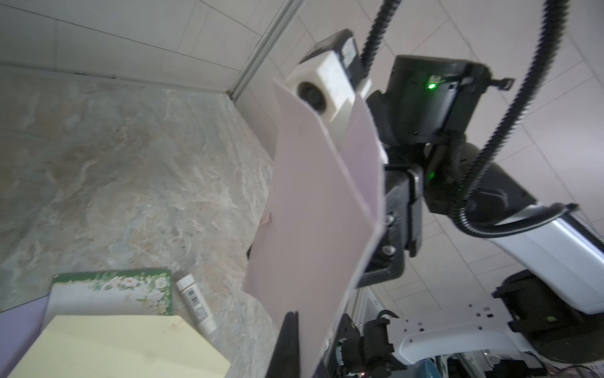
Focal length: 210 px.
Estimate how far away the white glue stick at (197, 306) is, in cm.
30.6
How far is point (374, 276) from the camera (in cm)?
13.7
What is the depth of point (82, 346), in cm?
23.5
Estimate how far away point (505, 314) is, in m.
0.31
